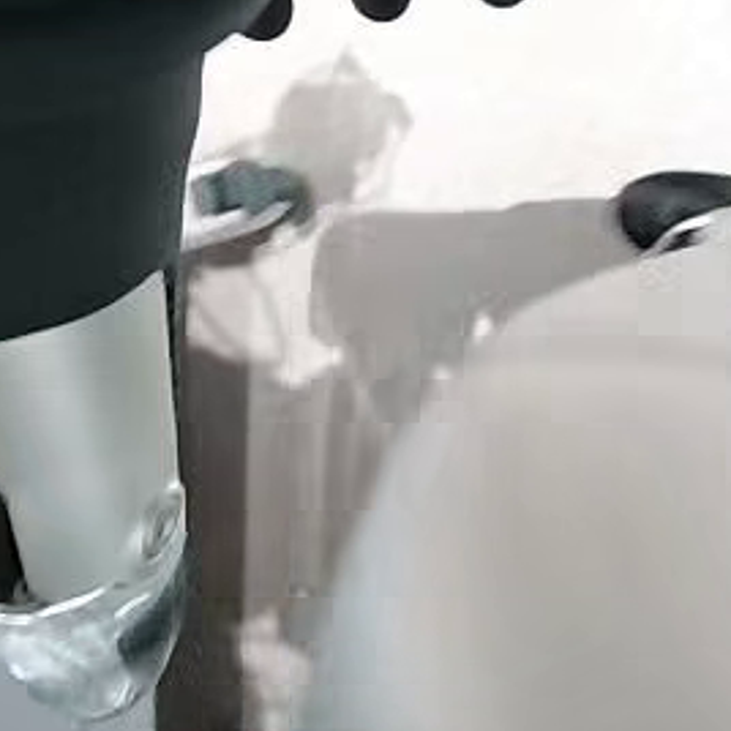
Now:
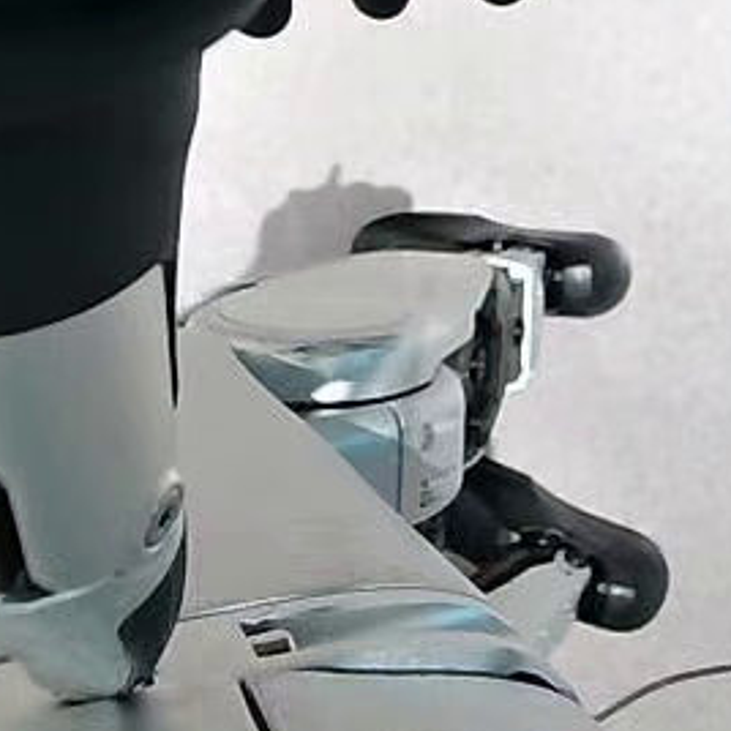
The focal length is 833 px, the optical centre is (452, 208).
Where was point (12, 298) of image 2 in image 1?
on the gripper
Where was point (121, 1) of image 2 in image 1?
on the gripper
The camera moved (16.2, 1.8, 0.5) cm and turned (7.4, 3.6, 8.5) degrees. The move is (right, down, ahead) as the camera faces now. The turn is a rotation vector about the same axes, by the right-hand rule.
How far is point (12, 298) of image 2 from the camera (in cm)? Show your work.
Match in image 1: it moves with the camera, so can't triangulate
Depth by eye ≈ 5.8 cm
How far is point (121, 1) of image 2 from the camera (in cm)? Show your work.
Match in image 1: it moves with the camera, so can't triangulate
Depth by eye ≈ 5.1 cm
